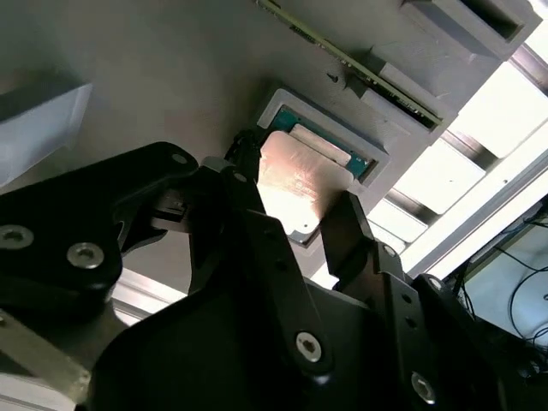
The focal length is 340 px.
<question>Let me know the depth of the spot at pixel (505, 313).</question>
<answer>124.5 cm</answer>
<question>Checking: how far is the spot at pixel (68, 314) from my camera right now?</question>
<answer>6.3 cm</answer>
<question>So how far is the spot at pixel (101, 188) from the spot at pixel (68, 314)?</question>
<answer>3.3 cm</answer>
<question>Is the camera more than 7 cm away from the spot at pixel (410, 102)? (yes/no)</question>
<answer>Yes</answer>
